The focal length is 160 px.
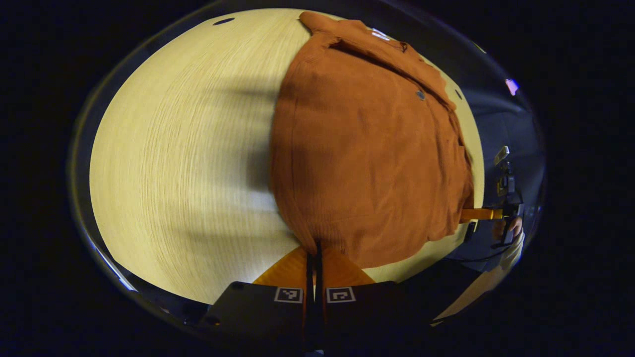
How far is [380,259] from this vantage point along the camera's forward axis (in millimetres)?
172

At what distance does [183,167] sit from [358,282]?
0.558ft

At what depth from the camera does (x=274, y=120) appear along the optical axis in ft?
0.43

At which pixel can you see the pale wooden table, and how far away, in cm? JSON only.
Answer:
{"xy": [188, 148], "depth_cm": 10.6}

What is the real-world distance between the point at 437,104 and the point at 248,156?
13.95 inches

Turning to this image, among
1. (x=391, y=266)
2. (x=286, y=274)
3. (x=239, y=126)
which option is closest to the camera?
(x=286, y=274)

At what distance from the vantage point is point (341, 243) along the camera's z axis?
0.492 feet

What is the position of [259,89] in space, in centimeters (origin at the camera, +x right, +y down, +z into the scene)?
(-5.6, -10.4, 12.5)

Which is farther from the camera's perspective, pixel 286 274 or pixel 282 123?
pixel 282 123

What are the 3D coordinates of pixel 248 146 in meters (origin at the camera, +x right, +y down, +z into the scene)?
(-0.058, -0.035, 0.126)

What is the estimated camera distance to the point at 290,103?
13.6 cm

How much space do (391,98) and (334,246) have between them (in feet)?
0.74

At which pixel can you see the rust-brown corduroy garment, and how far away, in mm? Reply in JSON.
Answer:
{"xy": [367, 148], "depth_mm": 160}

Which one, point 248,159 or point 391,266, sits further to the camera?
point 391,266

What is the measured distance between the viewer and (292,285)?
7.3 centimetres

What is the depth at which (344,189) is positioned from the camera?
150mm

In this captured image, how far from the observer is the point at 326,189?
0.14m

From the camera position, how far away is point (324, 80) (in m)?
0.14

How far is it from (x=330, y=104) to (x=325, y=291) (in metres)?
0.18
